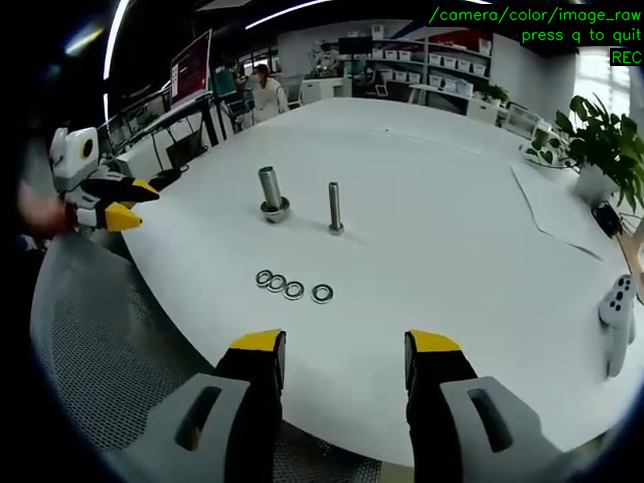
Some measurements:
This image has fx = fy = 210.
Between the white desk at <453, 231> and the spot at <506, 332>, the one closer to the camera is the spot at <506, 332>.
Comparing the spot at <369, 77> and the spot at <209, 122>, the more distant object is the spot at <369, 77>.
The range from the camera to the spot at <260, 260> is 218mm.
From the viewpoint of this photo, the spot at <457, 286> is 180mm away.
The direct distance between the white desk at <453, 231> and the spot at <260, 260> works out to 226mm.
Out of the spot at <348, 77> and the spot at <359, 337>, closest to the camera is the spot at <359, 337>.
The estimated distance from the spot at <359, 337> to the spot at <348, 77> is 4160mm.
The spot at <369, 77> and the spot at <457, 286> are 4955mm apart.
